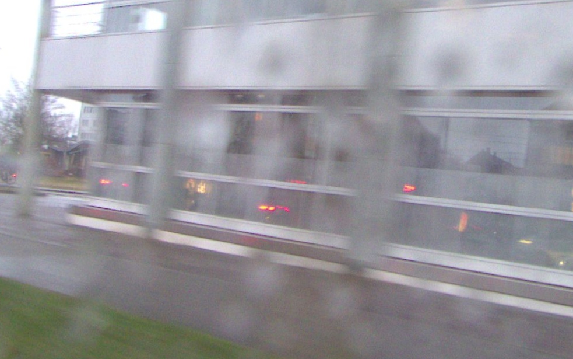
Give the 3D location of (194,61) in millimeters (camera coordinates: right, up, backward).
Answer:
(-1952, 2442, -12897)

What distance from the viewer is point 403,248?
9.69 metres

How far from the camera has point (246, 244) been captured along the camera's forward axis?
11309mm

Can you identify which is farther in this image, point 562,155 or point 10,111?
point 10,111

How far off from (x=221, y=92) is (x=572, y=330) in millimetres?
8368

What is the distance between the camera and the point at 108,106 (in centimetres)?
1486

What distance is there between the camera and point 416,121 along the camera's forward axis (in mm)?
10506

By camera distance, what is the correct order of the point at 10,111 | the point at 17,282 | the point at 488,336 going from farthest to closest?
the point at 10,111 > the point at 17,282 > the point at 488,336

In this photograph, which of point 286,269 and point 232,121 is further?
point 232,121

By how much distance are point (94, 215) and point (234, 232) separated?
13.1 ft

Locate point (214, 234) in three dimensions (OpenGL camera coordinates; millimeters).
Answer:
(-1436, -1096, -11869)

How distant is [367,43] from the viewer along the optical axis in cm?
259

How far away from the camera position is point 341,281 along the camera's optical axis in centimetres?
254

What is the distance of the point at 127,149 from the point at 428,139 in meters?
7.63

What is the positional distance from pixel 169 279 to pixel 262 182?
4262 millimetres

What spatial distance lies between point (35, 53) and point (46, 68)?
0.66 metres

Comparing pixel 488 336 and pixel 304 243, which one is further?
pixel 304 243

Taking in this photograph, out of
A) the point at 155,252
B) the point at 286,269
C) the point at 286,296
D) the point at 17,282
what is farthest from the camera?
the point at 155,252

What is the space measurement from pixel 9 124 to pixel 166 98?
121ft

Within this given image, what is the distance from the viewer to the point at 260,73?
38.5ft

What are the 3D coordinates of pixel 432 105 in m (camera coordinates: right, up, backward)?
(2.59, 1.25, -10.04)

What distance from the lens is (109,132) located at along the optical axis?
16.3m

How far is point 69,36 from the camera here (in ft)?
51.4
